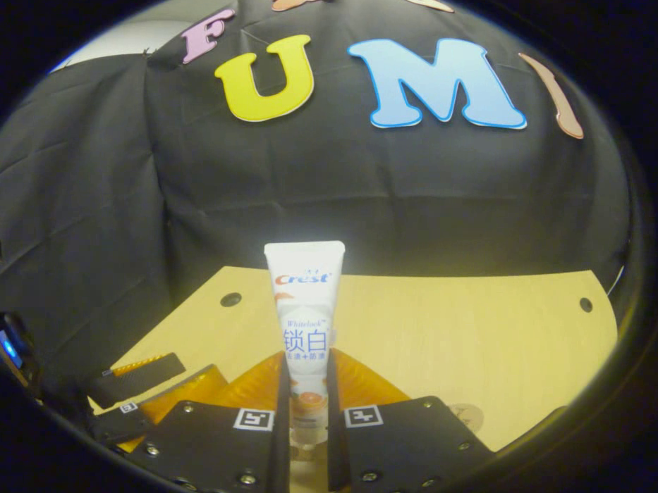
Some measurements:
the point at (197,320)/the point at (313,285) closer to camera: the point at (313,285)
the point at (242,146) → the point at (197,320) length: 547 mm
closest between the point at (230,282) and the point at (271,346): the point at (271,346)
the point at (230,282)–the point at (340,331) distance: 352 mm
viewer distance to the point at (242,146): 565 mm
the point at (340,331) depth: 371 mm
